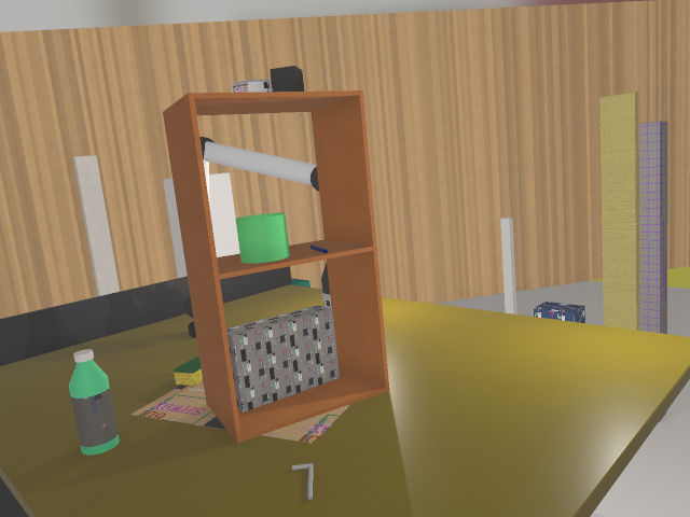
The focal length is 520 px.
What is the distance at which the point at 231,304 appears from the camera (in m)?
1.929

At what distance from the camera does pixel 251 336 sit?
0.989 metres

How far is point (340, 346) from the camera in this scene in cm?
118.9

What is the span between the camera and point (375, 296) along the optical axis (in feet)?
3.337

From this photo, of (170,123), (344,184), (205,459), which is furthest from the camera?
(344,184)

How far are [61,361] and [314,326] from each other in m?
0.826

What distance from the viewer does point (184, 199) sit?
3.078 ft

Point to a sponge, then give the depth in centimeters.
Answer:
(189,373), 117.0 centimeters

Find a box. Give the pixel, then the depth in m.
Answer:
[283, 355], 1.031 m

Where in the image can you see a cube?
[287,79]

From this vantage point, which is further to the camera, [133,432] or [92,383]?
[133,432]

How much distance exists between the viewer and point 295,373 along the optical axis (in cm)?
105.1

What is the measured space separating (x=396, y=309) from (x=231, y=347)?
756 millimetres

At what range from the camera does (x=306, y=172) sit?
52.80 inches

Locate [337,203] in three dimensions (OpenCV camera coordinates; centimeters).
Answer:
(-1.4, -11.5, 108.6)

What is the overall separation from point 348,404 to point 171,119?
2.017ft

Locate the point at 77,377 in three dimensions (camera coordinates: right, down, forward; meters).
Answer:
(-0.456, 0.203, 0.894)

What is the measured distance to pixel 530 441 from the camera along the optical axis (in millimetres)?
815

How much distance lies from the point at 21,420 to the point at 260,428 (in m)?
0.541

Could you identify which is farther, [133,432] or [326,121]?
[326,121]

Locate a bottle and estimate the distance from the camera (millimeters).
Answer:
(93,405), 897 millimeters
